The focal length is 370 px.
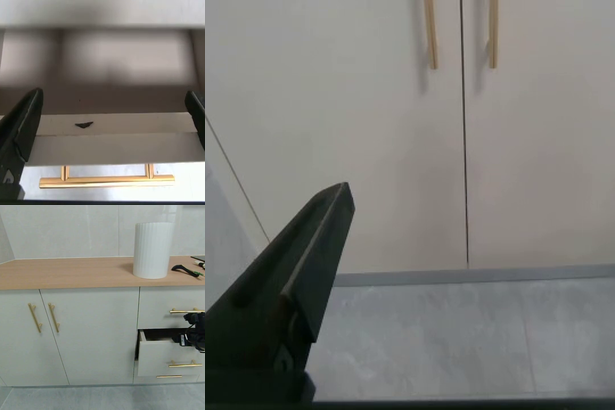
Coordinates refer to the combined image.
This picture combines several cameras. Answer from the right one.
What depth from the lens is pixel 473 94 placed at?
0.555m

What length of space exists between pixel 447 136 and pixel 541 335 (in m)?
0.485

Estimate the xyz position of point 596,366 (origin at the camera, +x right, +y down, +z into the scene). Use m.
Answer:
(0.380, 0.331, 0.708)

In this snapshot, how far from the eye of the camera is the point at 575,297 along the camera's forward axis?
82.4 centimetres

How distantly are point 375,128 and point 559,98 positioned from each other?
29.3cm

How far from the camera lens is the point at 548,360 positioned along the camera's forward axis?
0.734 meters

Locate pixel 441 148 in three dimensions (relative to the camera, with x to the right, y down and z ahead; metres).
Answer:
(0.054, -0.095, 0.624)

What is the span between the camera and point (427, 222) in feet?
2.414

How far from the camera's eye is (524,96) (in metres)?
0.548

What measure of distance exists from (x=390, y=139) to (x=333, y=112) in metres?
0.096

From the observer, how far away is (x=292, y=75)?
57.1 cm

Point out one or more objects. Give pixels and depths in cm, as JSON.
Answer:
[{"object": "double cabinet doors", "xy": [465, 114], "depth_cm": 57.9}]

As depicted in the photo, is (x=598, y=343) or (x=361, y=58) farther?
(x=598, y=343)

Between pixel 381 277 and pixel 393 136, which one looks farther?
pixel 381 277

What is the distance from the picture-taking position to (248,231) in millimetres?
788

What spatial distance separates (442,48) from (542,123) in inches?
7.72

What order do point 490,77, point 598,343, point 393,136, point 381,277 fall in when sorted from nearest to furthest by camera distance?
point 490,77 → point 393,136 → point 598,343 → point 381,277

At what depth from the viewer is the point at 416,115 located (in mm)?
590
